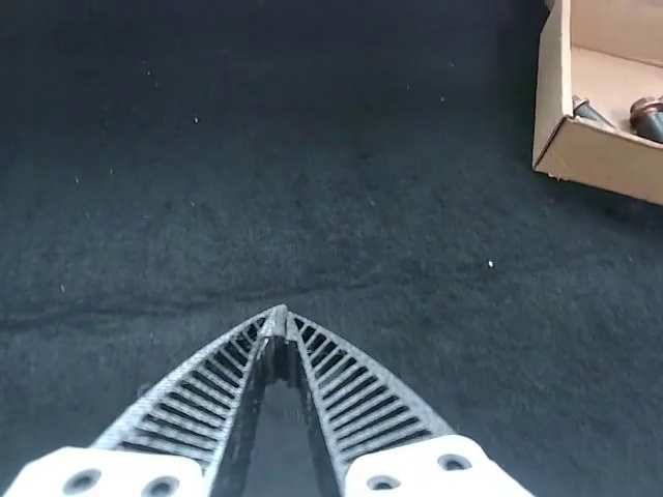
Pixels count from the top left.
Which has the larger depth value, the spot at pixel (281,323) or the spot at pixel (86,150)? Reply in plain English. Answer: Given the spot at pixel (281,323) and the spot at pixel (86,150), the farther one from the lens is the spot at pixel (86,150).
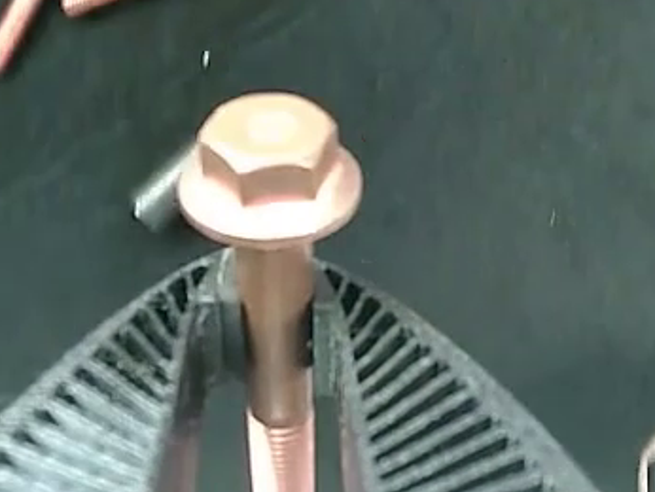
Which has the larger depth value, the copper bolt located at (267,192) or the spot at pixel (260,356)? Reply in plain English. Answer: Given the copper bolt located at (267,192) and the spot at pixel (260,356), the farther one from the lens is the spot at pixel (260,356).
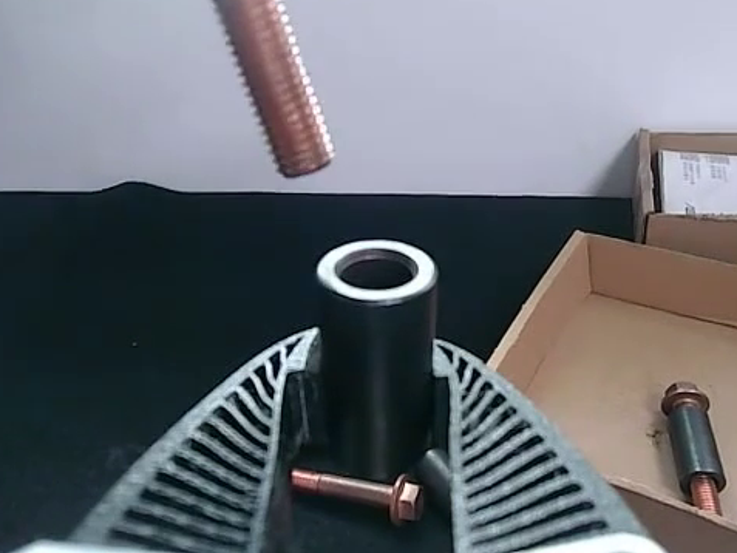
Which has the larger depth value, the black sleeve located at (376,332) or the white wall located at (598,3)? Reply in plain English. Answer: Given the black sleeve located at (376,332) and the white wall located at (598,3), the farther one from the lens is the white wall.
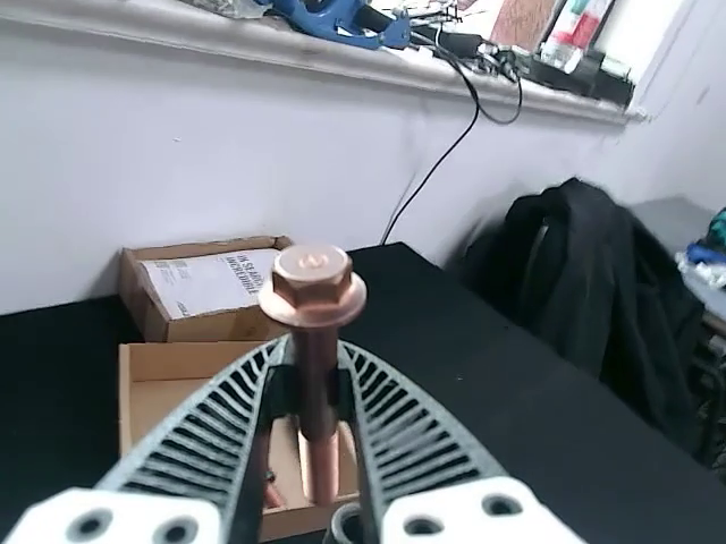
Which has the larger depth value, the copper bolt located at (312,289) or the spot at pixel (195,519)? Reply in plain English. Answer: Given the copper bolt located at (312,289) and the spot at pixel (195,519), the farther one from the lens is the copper bolt located at (312,289).
